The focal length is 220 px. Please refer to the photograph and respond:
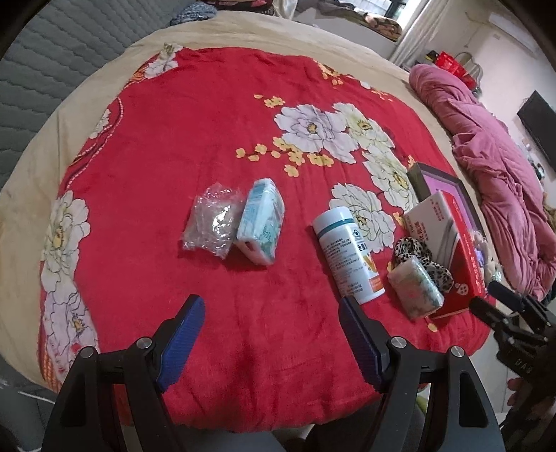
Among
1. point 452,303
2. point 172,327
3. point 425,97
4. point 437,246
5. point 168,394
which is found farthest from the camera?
point 425,97

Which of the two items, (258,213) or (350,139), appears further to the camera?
(350,139)

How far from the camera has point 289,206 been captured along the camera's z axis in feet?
0.875

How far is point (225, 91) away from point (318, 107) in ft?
0.626

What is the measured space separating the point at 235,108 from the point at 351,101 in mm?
312

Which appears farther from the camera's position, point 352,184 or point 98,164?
point 352,184

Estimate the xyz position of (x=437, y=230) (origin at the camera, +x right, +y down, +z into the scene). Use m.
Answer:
(0.233, 0.002, 0.258)

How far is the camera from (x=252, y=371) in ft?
0.537

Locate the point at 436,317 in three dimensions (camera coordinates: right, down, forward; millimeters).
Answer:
(233, 128, 238)

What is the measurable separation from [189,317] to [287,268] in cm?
14.4

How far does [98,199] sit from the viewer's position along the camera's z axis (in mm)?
198

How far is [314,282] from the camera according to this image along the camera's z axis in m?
0.227

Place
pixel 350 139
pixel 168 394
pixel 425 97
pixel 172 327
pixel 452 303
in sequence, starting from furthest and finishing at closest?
pixel 425 97 > pixel 350 139 > pixel 452 303 > pixel 168 394 > pixel 172 327

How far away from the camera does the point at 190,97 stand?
0.330 metres

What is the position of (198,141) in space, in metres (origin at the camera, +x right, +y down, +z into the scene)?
(-0.112, -0.122, 0.281)

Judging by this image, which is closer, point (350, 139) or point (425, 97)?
point (350, 139)

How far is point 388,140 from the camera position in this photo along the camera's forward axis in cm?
43.9

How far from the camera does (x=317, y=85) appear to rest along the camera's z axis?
18.05 inches

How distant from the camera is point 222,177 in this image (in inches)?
10.24

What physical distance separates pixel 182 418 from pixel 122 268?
153 millimetres

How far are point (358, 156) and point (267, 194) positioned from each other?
0.790ft

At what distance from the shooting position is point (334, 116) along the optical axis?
41.0 cm

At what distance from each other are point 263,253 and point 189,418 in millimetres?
175
